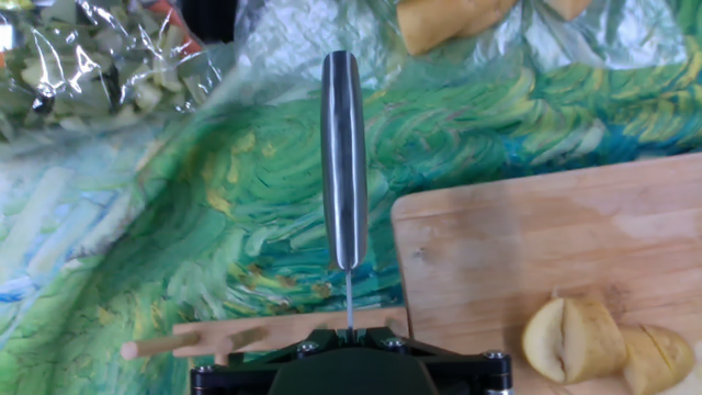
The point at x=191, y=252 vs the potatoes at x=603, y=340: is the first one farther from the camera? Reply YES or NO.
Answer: YES.
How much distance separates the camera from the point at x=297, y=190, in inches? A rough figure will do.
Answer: About 14 inches.
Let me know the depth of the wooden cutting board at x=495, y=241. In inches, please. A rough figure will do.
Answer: About 13 inches.
